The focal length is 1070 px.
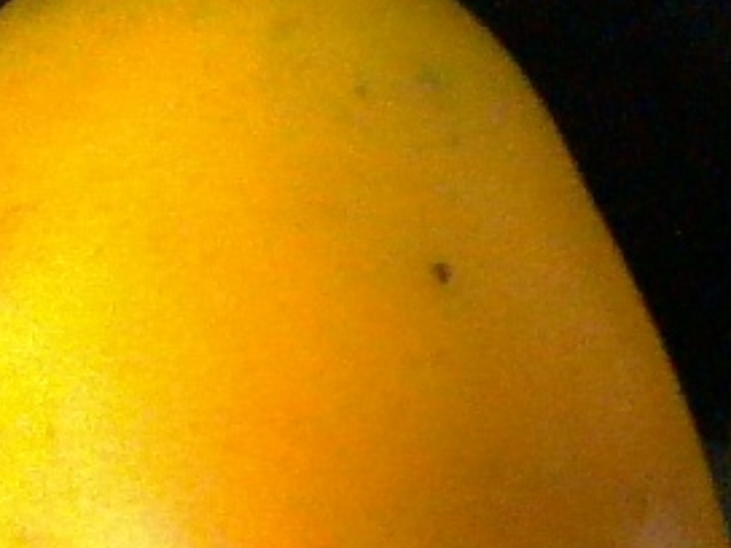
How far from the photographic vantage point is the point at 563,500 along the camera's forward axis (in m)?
0.059

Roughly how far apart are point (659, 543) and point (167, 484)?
0.029 m

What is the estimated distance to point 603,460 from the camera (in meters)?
0.061

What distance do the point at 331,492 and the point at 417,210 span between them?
1.6 cm

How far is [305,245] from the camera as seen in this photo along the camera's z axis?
2.22 inches

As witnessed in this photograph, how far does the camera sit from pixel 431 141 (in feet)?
0.200

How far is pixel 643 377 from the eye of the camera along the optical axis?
67mm

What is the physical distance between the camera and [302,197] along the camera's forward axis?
57 mm

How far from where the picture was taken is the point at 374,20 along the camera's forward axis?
2.47 inches

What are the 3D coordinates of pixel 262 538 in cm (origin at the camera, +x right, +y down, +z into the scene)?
(-0.5, 1.3, 5.3)

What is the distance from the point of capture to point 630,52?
0.386 ft

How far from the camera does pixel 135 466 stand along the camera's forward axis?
0.175ft

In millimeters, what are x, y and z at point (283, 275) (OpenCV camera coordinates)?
(-4, 0, 56)

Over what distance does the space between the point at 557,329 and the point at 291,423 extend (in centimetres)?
1.7

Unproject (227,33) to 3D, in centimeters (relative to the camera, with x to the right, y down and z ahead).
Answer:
(-0.8, -1.3, 6.0)

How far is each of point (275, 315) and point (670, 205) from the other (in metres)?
0.076
